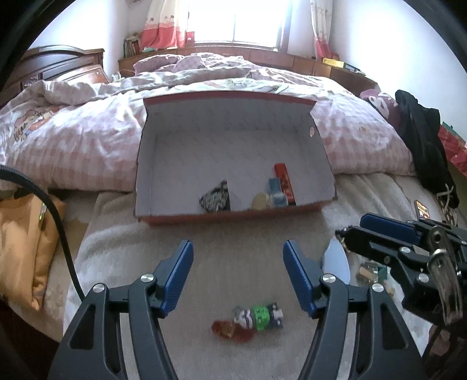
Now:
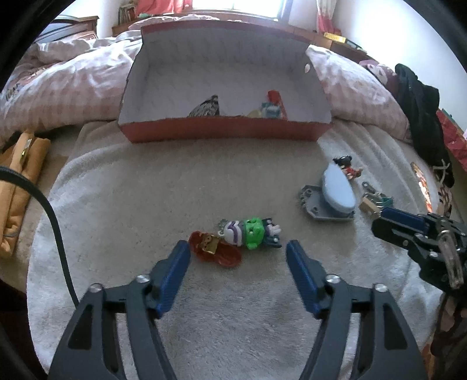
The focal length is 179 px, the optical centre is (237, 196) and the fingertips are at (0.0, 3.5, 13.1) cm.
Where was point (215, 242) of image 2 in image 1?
[232, 326]
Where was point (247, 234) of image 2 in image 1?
[256, 320]
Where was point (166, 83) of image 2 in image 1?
[175, 158]
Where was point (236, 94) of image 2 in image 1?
[243, 170]
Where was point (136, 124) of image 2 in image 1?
[153, 217]
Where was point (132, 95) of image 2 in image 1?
[143, 177]
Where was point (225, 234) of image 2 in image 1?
[240, 321]
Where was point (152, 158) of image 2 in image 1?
[170, 244]
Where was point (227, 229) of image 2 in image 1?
[241, 318]
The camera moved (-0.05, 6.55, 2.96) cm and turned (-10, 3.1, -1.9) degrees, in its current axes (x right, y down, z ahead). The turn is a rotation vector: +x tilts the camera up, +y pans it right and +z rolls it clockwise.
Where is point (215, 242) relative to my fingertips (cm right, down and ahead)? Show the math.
In image 1: (232, 326)
Lens distortion: too large to triangulate
Estimated depth ~ 12.4 cm
Right of the camera = (x - centre x) * depth / focal length = (215 - 237) * 12.4 / 179 = -1.5 cm
Down from the camera = (y - centre y) * depth / focal length = (242 - 196) * 12.4 / 179 = 3.2 cm
Offset = (right, down, depth) - fingertips = (-1.5, 3.2, 12.4) - (0.0, 3.5, 13.1) = (-1.5, -0.3, -0.7) cm
Would closing now pinch that exact spot? yes
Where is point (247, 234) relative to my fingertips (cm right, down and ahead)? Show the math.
In image 1: (256, 320)
Lens distortion: too large to triangulate
Estimated depth ~ 12.9 cm
Right of the camera = (x - centre x) * depth / focal length = (247 - 237) * 12.9 / 179 = 0.7 cm
Down from the camera = (y - centre y) * depth / focal length = (234 - 196) * 12.9 / 179 = 2.7 cm
Offset = (right, down, depth) - fingertips = (0.7, 2.7, 12.9) - (0.0, 3.5, 13.1) = (0.7, -0.8, -0.2) cm
Would closing now pinch that exact spot? yes
